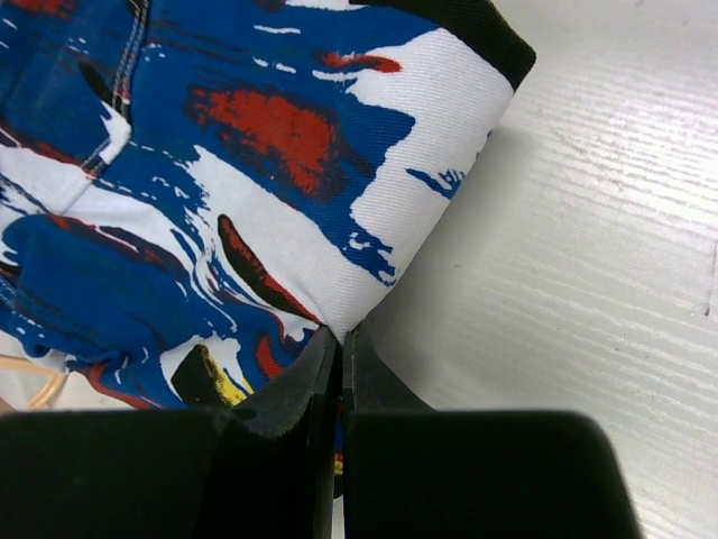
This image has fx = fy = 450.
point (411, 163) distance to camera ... 126 mm
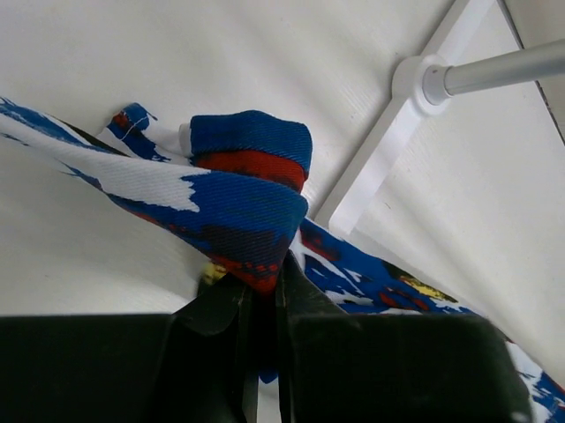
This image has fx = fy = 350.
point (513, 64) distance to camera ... 251 mm
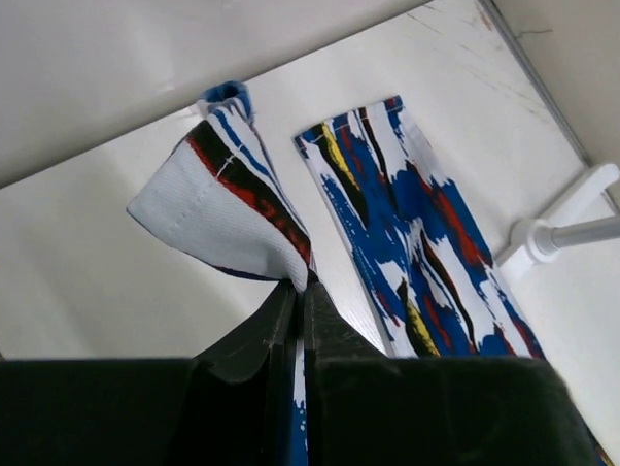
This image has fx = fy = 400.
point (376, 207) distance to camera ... 451 mm
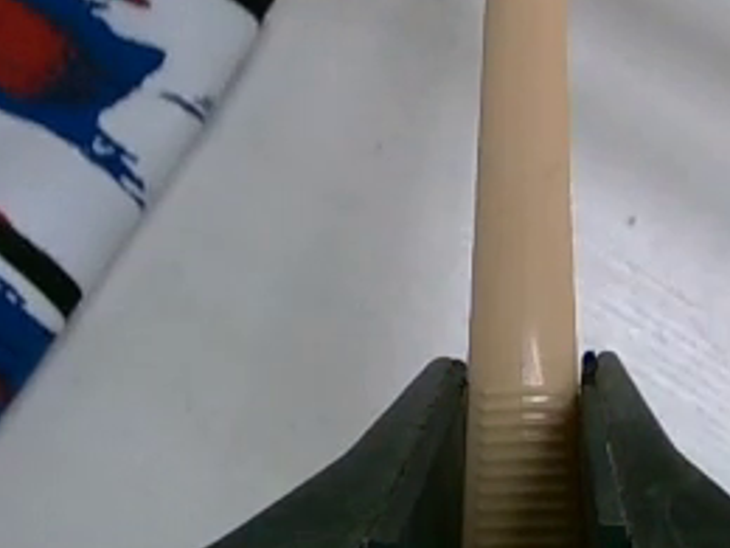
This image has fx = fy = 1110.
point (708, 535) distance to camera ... 83 mm
